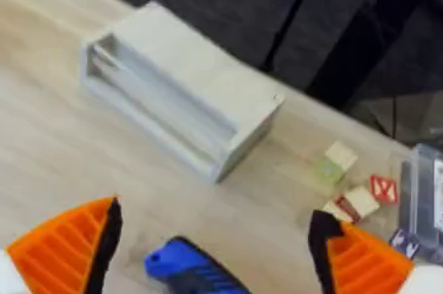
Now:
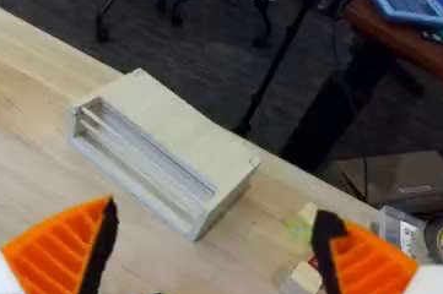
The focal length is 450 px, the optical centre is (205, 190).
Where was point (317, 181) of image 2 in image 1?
[343, 121]
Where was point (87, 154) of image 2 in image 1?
[102, 95]
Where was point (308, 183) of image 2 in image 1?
[334, 122]
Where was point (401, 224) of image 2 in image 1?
[436, 164]
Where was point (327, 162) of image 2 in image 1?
[353, 101]
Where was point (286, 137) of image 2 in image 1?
[311, 76]
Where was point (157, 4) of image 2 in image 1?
out of view
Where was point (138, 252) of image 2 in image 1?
[157, 195]
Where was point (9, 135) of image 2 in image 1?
[19, 76]
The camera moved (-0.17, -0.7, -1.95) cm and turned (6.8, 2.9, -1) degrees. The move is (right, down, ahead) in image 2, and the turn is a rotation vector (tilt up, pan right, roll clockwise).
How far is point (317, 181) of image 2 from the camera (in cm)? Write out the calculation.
In image 1: (343, 121)
Lens distortion: small
Corrected for the turn = (343, 121) rotated by (-6.8, -2.9, 1) degrees = (318, 178)
Parallax in y = 178 − 181 = -3 px, too small to triangulate
Estimated depth ≈ 58.4 cm
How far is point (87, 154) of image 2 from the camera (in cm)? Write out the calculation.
In image 1: (102, 95)
Lens distortion: small
Corrected for the turn = (102, 95) rotated by (-6.8, -2.9, 1) degrees = (81, 147)
Parallax in y = 147 − 154 = -7 px, too small to triangulate
Estimated depth ≈ 48.9 cm
